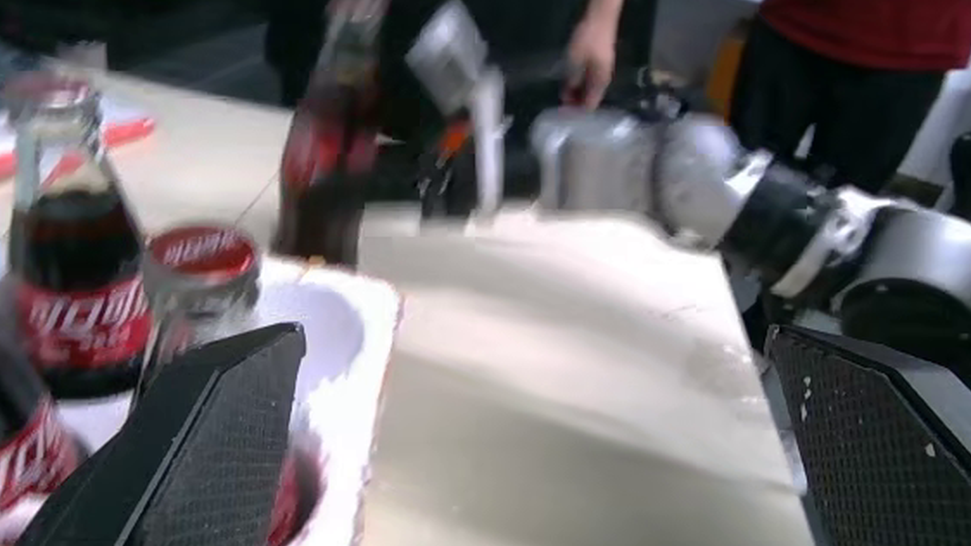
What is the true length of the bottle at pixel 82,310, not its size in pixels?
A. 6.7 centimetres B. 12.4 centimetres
B. 12.4 centimetres
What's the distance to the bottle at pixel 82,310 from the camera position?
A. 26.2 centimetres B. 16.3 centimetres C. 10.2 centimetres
A. 26.2 centimetres
